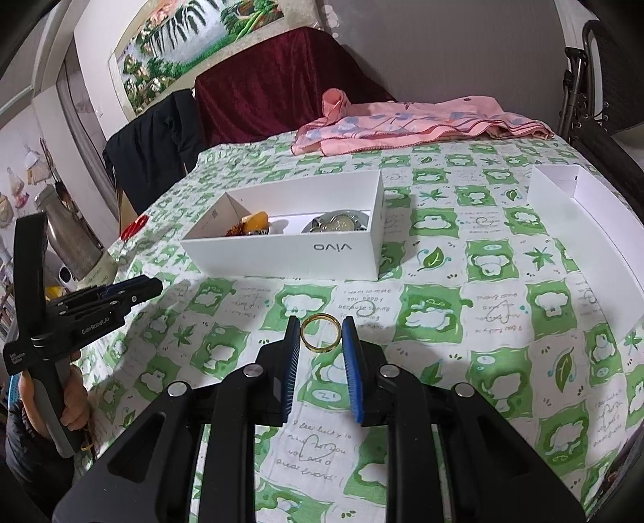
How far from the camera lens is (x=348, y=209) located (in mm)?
246

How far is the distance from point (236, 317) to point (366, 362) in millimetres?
133

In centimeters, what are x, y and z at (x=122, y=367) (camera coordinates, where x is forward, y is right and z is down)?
(17.1, -19.6, 10.4)

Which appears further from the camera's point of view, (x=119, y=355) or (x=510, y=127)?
(x=510, y=127)

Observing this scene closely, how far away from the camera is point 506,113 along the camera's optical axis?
442 mm

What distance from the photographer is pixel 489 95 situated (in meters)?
0.474

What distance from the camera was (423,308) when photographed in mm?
149

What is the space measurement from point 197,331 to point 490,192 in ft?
1.056

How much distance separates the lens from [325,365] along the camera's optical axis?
141mm

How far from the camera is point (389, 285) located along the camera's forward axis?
0.557 ft

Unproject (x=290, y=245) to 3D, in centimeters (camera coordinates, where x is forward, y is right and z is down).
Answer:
(17.8, -2.1, -1.3)

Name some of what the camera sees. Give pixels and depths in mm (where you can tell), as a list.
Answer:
- white box (281, 256): 189 mm
- gold ring (322, 334)
- green-and-white tablecloth (503, 321): 122 mm

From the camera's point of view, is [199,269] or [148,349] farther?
[199,269]

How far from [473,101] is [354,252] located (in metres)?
0.664

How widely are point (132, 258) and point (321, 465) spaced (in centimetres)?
40.7

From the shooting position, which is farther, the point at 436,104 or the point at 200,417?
the point at 436,104

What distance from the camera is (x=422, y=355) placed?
0.417 feet

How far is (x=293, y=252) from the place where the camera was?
18.2 cm
